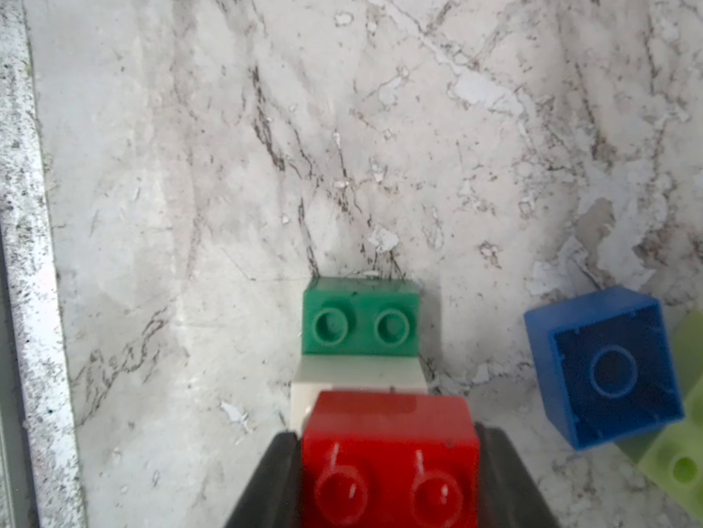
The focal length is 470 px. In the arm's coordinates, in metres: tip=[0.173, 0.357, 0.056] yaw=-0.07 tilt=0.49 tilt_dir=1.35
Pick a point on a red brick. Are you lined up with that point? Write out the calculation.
Red brick: at (388, 512)
Going straight down, the gripper lands at: (378, 463)
Offset right in the picture ≈ 0.000 m
Offset up in the picture ≈ 0.001 m
Picture right, in the arm's axes = (cos(yaw), sin(yaw)) = (cos(-0.07), sin(-0.07)) = (0.998, -0.070)
Picture up, in the arm's axes = (-sin(yaw), cos(yaw)) = (0.070, 0.998)
Move = offset right × picture right + offset up × picture up = 0.000 × (0.998, -0.070) + 0.001 × (0.070, 0.998) = (0.000, 0.001) m
New position = tip + move = (0.173, 0.357) + (0.000, 0.001) = (0.173, 0.358) m
Distance to move = √(0.000² + 0.001²) = 0.001 m
Lined up (within 0.02 m)? 0.001 < 0.02, so yes
